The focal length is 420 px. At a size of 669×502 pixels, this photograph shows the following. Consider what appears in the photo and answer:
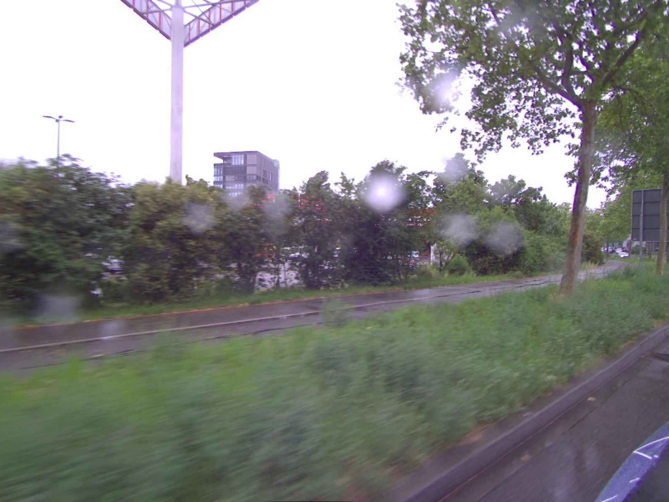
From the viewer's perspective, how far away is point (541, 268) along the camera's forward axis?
28.1m

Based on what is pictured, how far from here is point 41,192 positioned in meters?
8.33

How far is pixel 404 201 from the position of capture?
16451 mm

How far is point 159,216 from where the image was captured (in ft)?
32.9

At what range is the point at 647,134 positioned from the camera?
1294cm

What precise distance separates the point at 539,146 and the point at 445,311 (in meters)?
8.70

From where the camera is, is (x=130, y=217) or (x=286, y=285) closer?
(x=130, y=217)

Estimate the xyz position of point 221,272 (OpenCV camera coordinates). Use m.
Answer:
(-3.42, 0.63, 12.44)

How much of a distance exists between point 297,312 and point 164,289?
3.42m

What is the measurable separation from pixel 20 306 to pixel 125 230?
11.3 ft

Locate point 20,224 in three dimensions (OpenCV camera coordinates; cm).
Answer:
(-618, -50, 786)

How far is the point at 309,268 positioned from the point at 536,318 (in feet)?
30.2

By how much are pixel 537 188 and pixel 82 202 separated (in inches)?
1566

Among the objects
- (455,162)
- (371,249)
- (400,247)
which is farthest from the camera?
(455,162)

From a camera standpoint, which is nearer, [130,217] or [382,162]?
[130,217]

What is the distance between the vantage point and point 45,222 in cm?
831

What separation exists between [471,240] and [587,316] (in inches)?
772

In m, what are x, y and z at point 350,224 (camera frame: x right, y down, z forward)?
(0.58, -0.99, 15.67)

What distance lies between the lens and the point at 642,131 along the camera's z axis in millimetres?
12922

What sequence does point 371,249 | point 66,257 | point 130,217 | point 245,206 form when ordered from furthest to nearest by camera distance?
point 371,249 > point 245,206 > point 130,217 > point 66,257

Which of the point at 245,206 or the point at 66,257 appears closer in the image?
the point at 66,257

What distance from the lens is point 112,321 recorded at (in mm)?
7984

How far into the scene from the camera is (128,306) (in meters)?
9.81
